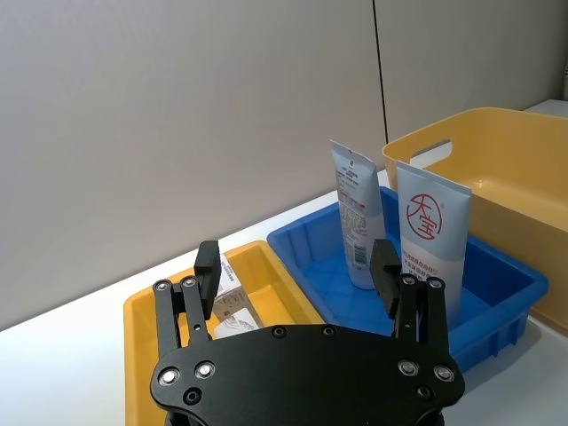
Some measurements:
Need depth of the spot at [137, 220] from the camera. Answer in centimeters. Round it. 48 centimeters
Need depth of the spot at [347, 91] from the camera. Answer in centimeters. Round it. 54 centimeters
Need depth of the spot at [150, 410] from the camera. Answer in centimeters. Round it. 32 centimeters
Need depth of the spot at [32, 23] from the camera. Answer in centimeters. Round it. 34 centimeters
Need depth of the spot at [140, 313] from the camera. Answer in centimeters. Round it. 42 centimeters
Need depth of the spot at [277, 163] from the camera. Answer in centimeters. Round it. 54 centimeters
